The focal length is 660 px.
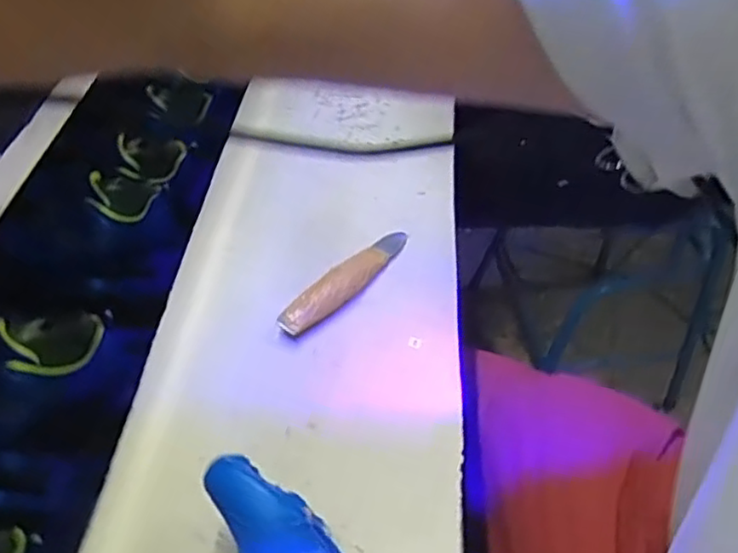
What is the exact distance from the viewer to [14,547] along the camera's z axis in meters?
0.452

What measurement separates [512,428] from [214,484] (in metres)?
0.384

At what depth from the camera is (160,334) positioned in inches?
21.94

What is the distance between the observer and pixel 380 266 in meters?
0.622

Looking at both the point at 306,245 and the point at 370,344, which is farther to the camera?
the point at 306,245

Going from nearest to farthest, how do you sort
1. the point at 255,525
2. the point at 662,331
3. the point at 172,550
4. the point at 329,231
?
the point at 255,525
the point at 172,550
the point at 329,231
the point at 662,331

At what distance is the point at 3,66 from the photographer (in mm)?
225

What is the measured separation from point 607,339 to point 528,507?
3.387ft

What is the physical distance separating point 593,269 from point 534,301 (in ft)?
0.541

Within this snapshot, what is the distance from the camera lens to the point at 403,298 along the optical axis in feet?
2.001

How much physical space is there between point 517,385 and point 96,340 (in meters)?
0.435

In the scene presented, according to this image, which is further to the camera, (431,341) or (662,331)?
(662,331)

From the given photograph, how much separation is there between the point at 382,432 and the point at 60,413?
26.9 cm

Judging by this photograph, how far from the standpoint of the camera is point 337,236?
675 mm

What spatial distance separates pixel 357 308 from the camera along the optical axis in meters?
0.595

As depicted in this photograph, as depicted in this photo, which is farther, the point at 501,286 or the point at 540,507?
the point at 501,286

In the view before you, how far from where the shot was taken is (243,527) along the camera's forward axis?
38.3 cm

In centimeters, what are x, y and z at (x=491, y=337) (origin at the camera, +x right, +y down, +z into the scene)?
(29.6, 14.8, 161.8)

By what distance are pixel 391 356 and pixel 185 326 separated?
0.178 meters

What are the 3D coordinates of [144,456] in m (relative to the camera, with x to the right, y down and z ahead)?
(-0.167, 0.134, 0.486)

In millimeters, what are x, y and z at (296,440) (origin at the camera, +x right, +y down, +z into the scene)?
(-56, 126, 506)

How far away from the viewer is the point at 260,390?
0.526m

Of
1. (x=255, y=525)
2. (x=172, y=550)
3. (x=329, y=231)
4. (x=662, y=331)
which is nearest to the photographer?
(x=255, y=525)
